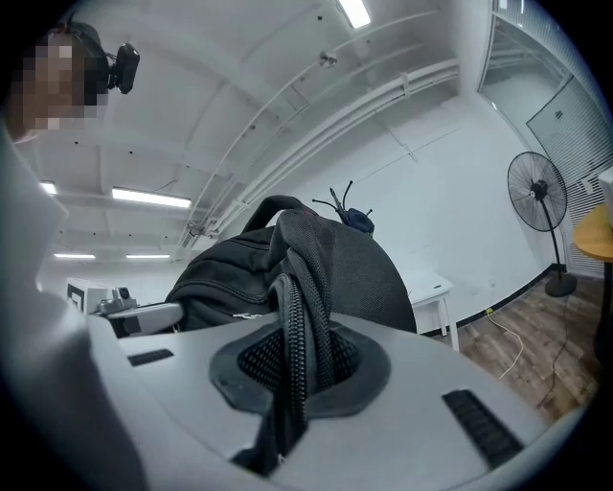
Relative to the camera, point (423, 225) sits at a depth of 1.33m.
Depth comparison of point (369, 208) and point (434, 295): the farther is point (369, 208).
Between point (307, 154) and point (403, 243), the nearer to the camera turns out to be point (403, 243).
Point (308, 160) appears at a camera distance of 2.16m.
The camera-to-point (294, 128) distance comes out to 2.14m.
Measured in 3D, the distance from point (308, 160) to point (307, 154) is 0.44m.
